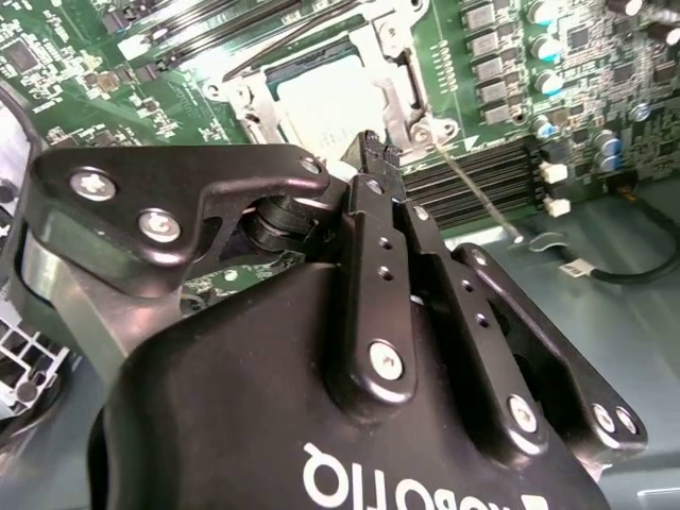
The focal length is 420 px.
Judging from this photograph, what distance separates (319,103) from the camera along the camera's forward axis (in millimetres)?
184

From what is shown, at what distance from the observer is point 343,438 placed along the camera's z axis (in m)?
0.063

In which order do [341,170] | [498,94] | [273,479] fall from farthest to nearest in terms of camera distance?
1. [498,94]
2. [341,170]
3. [273,479]

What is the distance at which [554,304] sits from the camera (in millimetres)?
188

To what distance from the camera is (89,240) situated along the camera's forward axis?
68mm

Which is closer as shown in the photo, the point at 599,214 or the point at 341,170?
the point at 341,170

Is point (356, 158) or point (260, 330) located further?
point (356, 158)

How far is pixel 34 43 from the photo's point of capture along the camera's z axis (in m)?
0.181

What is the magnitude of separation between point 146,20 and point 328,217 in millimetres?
120

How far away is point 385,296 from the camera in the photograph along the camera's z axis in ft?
0.274

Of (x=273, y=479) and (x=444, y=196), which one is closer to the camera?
(x=273, y=479)

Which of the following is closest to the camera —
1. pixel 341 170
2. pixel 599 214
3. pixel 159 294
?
pixel 159 294

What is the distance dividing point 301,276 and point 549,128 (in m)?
0.154

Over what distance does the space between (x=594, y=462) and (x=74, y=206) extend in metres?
0.113

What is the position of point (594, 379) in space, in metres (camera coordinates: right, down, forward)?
(0.062, 0.031, 0.101)

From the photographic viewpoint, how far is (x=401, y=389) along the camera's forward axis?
67 millimetres

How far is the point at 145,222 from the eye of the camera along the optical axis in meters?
0.073

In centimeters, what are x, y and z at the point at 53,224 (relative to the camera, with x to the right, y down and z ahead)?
(-4.7, -0.5, 6.8)

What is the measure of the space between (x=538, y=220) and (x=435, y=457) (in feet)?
0.611

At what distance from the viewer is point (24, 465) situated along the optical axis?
0.234 m

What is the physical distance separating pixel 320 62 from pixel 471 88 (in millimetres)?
67

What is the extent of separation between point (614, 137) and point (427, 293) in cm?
14.6

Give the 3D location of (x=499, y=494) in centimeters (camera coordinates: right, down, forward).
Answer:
(2.6, 3.9, 6.8)
